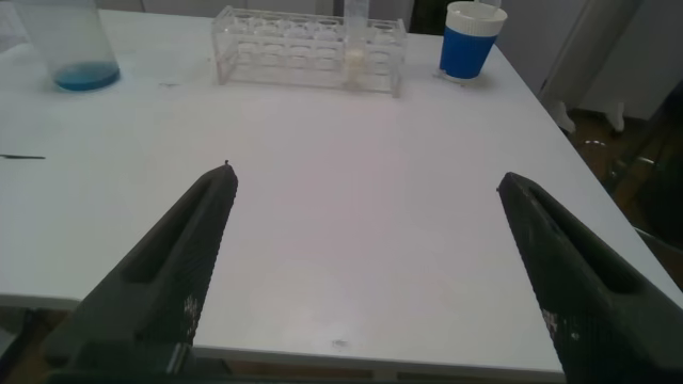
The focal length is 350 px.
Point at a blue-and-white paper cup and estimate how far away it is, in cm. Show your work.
Pixel: (471, 33)
Endpoints: (444, 39), (492, 45)
Span in the image = sqrt((492 - 444)^2 + (45 - 39)^2) = 48 px
Real span: about 6.3 cm
Depth = focal length * real span / span in the image = 350 * 6.3 / 48 = 45.9 cm
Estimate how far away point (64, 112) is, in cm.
38.9
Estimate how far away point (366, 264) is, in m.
0.266
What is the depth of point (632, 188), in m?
1.408
